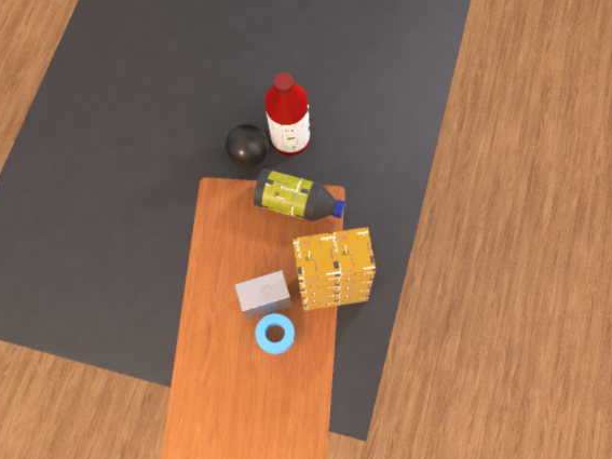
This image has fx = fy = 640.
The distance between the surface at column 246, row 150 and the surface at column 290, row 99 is 12.7 cm.
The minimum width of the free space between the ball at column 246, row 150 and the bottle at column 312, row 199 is 1.8 cm.
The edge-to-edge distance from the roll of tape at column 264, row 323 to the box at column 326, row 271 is 2.9 cm.
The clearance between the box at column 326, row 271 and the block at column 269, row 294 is 1.8 cm.
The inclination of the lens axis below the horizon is 70°.
